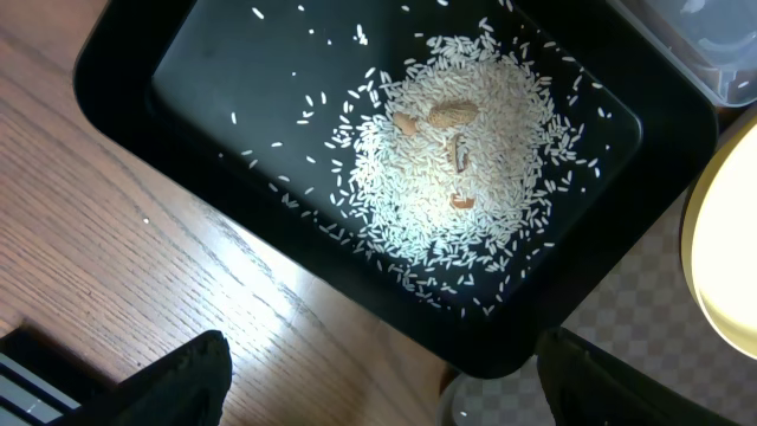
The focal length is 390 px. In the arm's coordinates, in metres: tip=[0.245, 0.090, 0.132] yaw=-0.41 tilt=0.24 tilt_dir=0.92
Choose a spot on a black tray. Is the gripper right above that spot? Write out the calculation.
Black tray: at (143, 99)
Spot straight below the gripper: (366, 217)
Offset right in the picture ≈ -0.124 m
Offset up in the picture ≈ 0.067 m
Picture right, in the arm's axes = (cos(yaw), sin(yaw)) = (cos(-0.41), sin(-0.41)) = (0.917, -0.399)
Picture up, in the arm's axes = (-sin(yaw), cos(yaw)) = (0.399, 0.917)
Move = offset right * picture right + offset up * picture up = -0.124 * (0.917, -0.399) + 0.067 * (0.399, 0.917) = (-0.087, 0.111) m
New position = tip + move = (0.245, 0.090) + (-0.087, 0.111) = (0.158, 0.201) m
Distance to move = sqrt((-0.087)^2 + 0.111^2) = 0.141 m
Lined up (within 0.02 m)? 0.141 >= 0.02, so no
